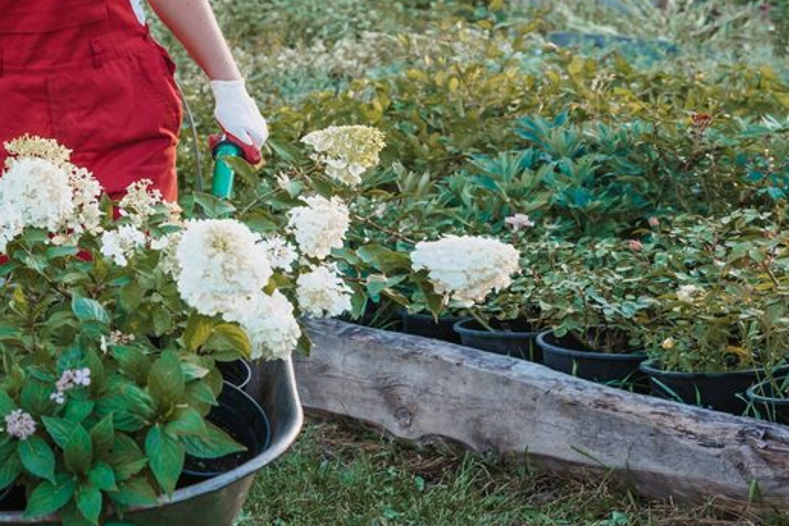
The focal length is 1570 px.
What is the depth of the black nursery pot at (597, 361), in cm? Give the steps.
Endpoints: (537, 348), (642, 373)
Actual span ≈ 21.8 cm
Apparent span = sqrt((642 - 537)^2 + (373 - 348)^2) = 108 px
Depth = focal length * actual span / apparent span = 1570 * 21.8 / 108 = 316.9 cm
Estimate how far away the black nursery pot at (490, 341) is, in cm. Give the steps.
Endpoints: (453, 328), (535, 342)
Actual span ≈ 17.7 cm
Apparent span = sqrt((535 - 453)^2 + (342 - 328)^2) = 83 px
Depth = focal length * actual span / apparent span = 1570 * 17.7 / 83 = 334.8 cm
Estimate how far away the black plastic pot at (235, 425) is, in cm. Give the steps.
Endpoints: (230, 383), (179, 486)
Actual span ≈ 14.7 cm
Apparent span = sqrt((230 - 179)^2 + (486 - 383)^2) = 115 px
Depth = focal length * actual span / apparent span = 1570 * 14.7 / 115 = 200.7 cm
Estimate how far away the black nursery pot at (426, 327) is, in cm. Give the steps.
Endpoints: (401, 325), (457, 335)
Actual span ≈ 12.7 cm
Apparent span = sqrt((457 - 401)^2 + (335 - 325)^2) = 57 px
Depth = focal length * actual span / apparent span = 1570 * 12.7 / 57 = 349.8 cm
